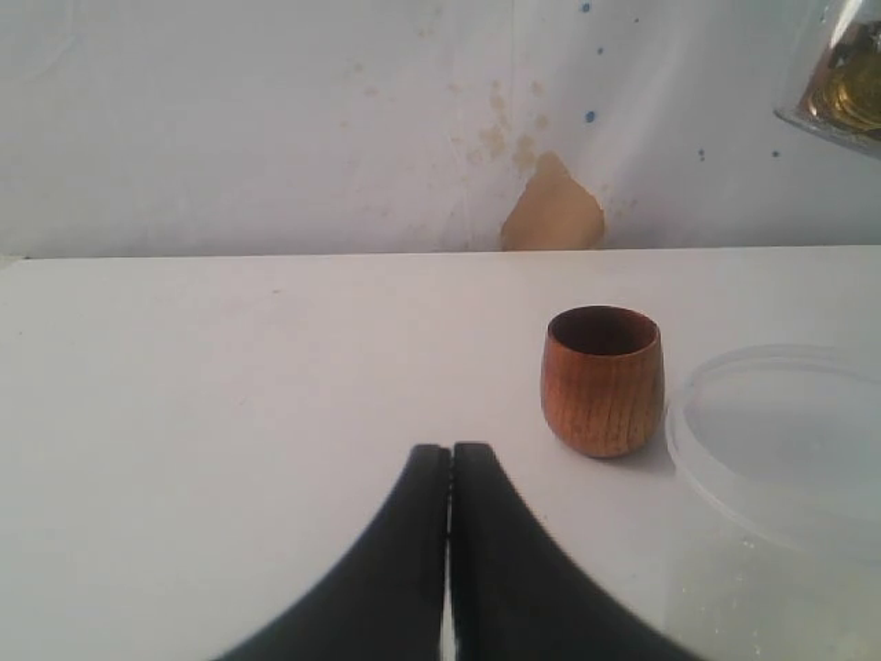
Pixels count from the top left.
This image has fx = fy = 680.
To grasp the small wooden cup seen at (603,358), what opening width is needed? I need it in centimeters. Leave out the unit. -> 7.0
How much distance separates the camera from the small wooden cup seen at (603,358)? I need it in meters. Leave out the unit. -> 0.379
